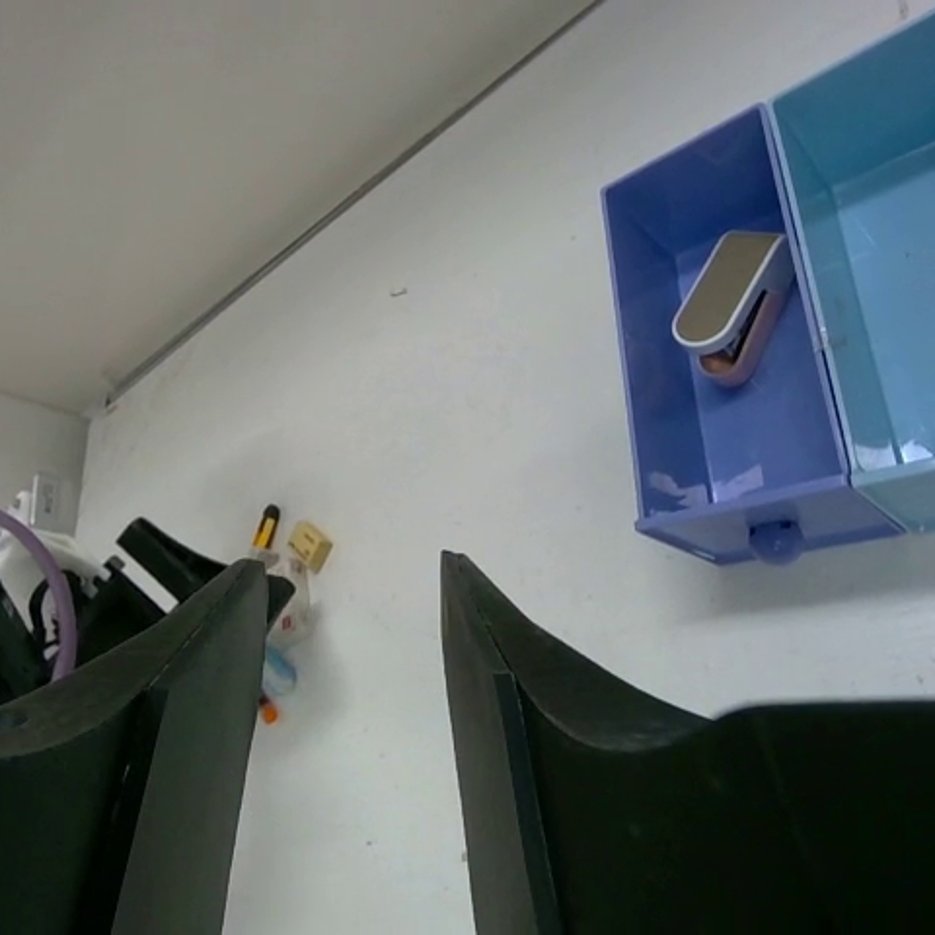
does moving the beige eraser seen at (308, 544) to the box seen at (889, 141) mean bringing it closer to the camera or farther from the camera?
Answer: Closer.
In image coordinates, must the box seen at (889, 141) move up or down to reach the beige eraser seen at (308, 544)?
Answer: Down.
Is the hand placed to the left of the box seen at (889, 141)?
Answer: Yes.
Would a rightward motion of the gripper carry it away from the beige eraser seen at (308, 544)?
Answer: Yes.
